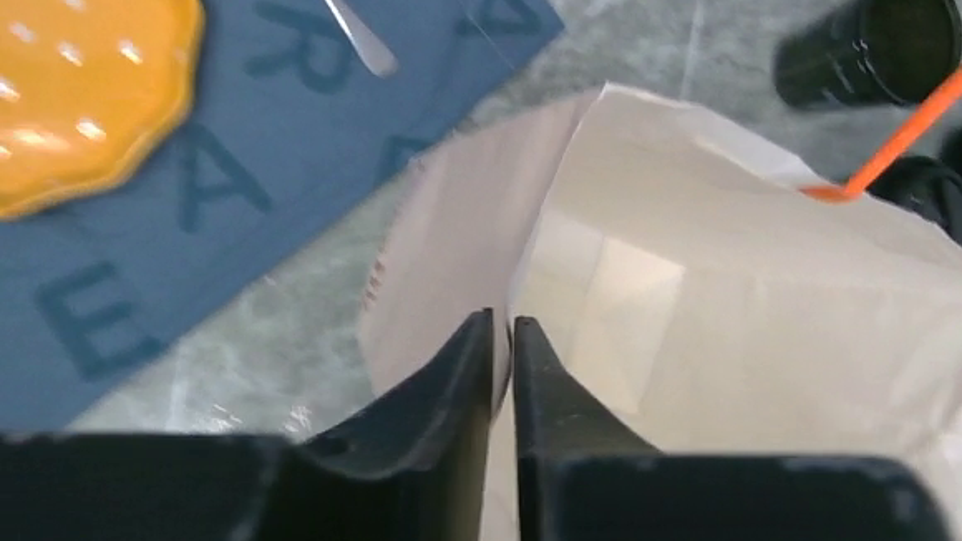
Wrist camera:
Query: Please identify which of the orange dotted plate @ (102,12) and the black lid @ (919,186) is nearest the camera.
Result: the orange dotted plate
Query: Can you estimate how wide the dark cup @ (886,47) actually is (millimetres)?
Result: ~72 mm
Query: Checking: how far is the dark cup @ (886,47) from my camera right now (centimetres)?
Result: ~43.2 cm
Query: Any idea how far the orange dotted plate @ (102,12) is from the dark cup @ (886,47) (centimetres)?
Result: ~47.2 cm
